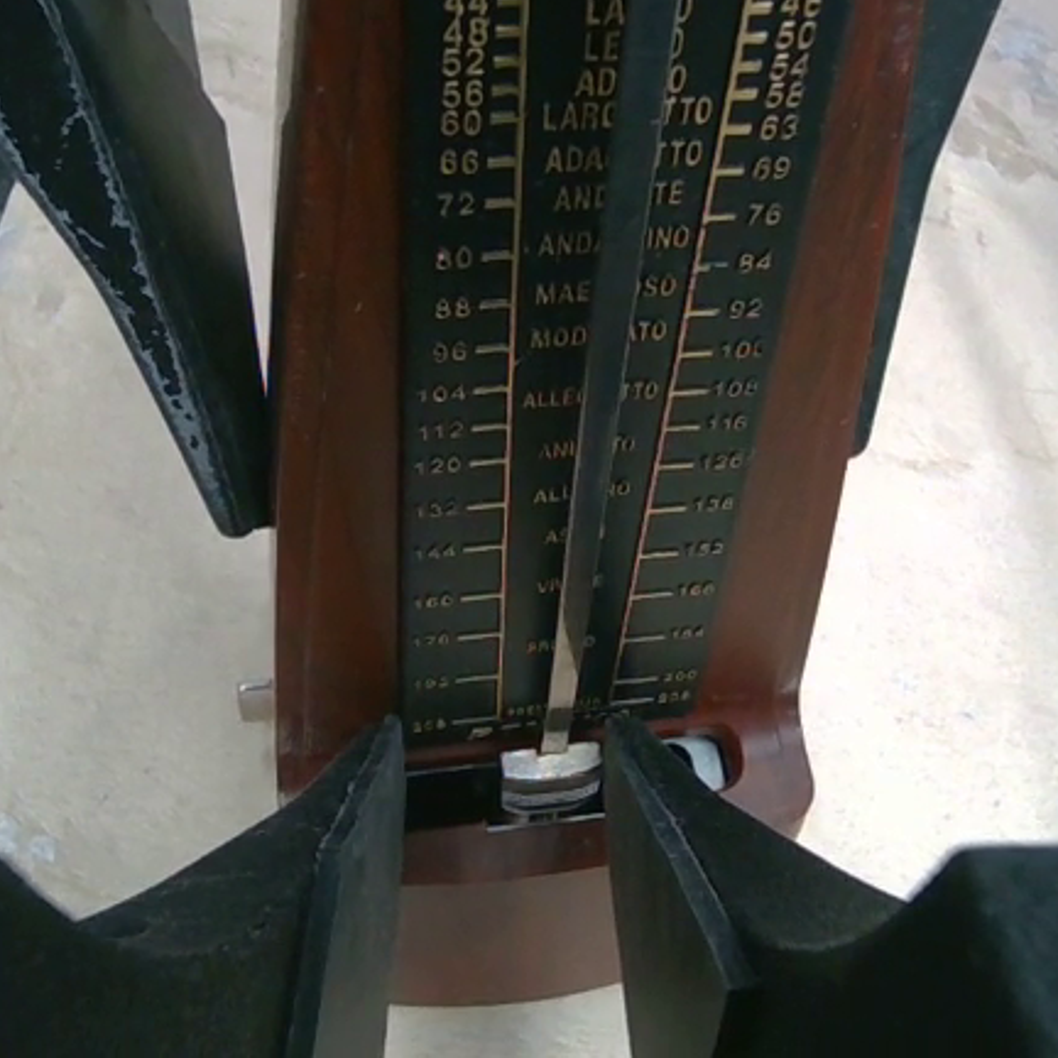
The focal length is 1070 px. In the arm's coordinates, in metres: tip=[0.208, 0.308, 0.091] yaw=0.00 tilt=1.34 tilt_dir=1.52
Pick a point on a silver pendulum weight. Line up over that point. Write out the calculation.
Silver pendulum weight: pixel (549, 780)
Going straight down, the gripper lands at: (503, 745)
Gap right in the image ≈ 0.007 m
Gap up in the image ≈ -0.004 m
Image right, in the arm's axes = (cos(yaw), sin(yaw)) = (cos(0.00), sin(0.00)) = (1.000, 0.000)
Image up, in the arm's axes = (-sin(yaw), cos(yaw)) = (0.000, 1.000)
Move = gap right × image right + gap up × image up = 0.007 × (1.000, 0.000) + (-0.004) × (0.000, 1.000) = (0.007, -0.004) m
Target = tip + move = (0.208, 0.308) + (0.007, -0.004) = (0.215, 0.304) m
Length of the move = √(0.007² + (-0.004)²) = 0.008 m
Lined up to begin with (within 0.02 m)? 0.008 < 0.02, so yes
